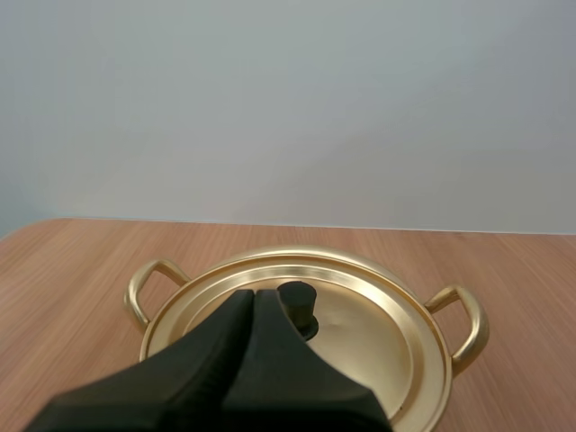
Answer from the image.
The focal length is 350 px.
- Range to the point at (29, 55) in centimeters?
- approx. 35.0 cm
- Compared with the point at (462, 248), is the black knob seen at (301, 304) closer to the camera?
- yes
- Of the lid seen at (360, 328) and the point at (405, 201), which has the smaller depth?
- the lid seen at (360, 328)
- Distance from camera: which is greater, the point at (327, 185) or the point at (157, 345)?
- the point at (327, 185)
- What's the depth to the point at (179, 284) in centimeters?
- approx. 25.4 cm
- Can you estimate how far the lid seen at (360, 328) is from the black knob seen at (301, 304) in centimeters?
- approx. 4.7 cm
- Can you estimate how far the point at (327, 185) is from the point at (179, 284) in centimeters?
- approx. 22.0 cm
